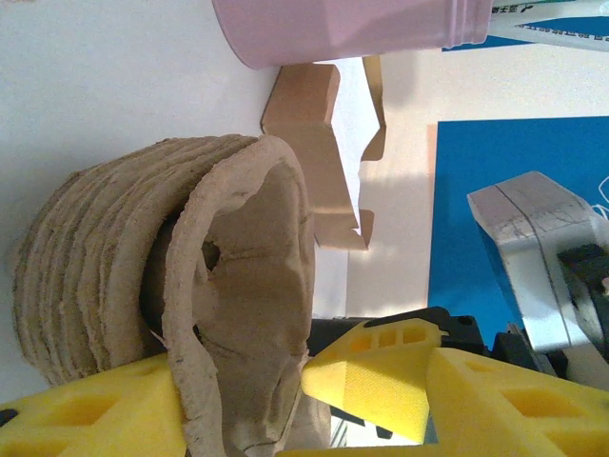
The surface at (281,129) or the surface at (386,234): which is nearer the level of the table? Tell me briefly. It's the surface at (281,129).
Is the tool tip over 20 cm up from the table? No.
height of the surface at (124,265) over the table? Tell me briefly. Its height is 7.0 cm.
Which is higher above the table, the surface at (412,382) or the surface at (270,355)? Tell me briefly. It's the surface at (412,382).
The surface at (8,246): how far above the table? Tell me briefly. It's 0.0 cm up.
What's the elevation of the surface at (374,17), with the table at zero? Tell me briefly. Its height is 9.5 cm.
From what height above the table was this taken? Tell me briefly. It's 13.6 cm up.
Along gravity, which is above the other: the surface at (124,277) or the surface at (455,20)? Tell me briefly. It's the surface at (455,20).
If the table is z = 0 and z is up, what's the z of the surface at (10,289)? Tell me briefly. It's 0.0 cm up.
